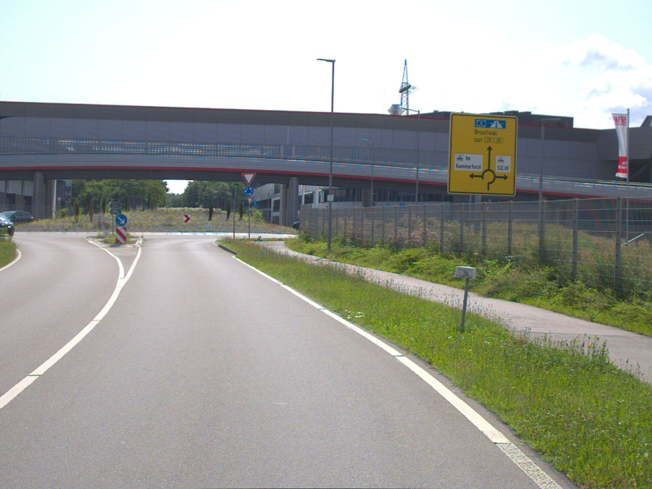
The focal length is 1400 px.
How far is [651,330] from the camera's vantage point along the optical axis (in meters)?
20.6

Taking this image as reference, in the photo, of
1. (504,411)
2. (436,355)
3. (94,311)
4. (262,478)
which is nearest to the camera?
(262,478)

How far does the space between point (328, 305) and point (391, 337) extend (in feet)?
20.4

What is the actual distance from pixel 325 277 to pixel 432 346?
51.7 ft

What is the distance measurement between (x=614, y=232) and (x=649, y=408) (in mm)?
15388

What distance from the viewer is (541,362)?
13.5 meters

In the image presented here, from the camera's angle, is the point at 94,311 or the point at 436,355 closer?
the point at 436,355

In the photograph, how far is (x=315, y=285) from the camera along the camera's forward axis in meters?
28.8

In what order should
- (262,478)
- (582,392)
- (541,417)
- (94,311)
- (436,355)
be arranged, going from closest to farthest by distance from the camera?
1. (262,478)
2. (541,417)
3. (582,392)
4. (436,355)
5. (94,311)

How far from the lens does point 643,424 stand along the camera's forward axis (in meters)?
10.1

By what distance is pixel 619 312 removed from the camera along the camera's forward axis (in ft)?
76.3

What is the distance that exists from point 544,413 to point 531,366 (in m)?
1.96

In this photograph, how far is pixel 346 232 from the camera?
62996 millimetres

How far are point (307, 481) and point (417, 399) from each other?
11.9ft

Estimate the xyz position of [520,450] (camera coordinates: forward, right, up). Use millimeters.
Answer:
(9168, 1273, -1338)

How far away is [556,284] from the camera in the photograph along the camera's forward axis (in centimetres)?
2766

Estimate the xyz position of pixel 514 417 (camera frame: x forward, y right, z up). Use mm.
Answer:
(10806, 1453, -1325)

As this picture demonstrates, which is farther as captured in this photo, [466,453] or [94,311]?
[94,311]

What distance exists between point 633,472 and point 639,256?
17.0m

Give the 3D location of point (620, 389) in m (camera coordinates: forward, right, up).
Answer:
(11.98, 2.52, -1.23)

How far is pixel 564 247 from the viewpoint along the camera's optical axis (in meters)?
29.2

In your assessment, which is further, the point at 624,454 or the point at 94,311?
the point at 94,311

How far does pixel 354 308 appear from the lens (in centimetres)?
2209
